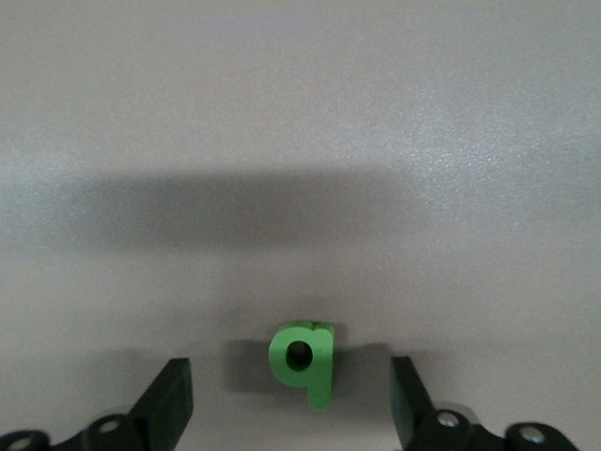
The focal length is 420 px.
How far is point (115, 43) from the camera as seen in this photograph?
0.520 ft

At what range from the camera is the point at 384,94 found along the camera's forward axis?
151mm

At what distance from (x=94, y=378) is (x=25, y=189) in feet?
0.263

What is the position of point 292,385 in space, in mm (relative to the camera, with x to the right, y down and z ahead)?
(-3, 61, 158)

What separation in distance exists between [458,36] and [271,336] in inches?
5.22

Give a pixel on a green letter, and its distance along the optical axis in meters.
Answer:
[303,363], 0.165 meters

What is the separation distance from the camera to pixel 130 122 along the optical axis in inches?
6.33

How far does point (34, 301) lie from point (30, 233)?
0.028 metres

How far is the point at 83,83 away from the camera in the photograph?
161mm

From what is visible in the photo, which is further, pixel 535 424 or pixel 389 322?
pixel 389 322

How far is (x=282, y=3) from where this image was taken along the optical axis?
15.1 cm

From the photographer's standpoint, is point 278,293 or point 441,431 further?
point 278,293

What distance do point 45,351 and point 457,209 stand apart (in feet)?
0.567

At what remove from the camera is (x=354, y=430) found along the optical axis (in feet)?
0.541

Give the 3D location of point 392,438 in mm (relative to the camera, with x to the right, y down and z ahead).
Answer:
(37, 84, 164)

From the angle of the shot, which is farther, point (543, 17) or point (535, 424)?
point (543, 17)

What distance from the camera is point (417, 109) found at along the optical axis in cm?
15.1

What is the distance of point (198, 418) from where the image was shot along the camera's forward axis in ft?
0.558
